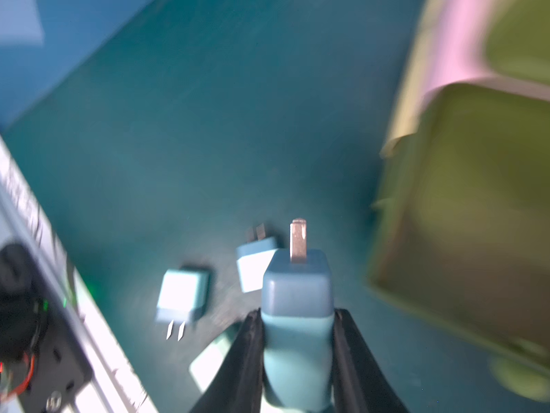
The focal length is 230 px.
What's the distance to the blue plug seen at (298, 286) from the camera position, in inches? Reply in plain English. -> Measured from the camera, the blue plug seen at (298, 286) is 3.2 inches away.
depth of pixel (326, 13)
(in inches) Reply in plain English. -> Pixel (326, 13) lies at roughly 13.1 inches from the camera.
distance from camera to pixel (297, 361), in inches? Reply in plain English. -> Looking through the camera, pixel (297, 361) is about 3.2 inches away.
For this image, determine the depth of pixel (298, 198). (in inches) Reply in plain English. -> The camera sees pixel (298, 198) at a depth of 11.0 inches.
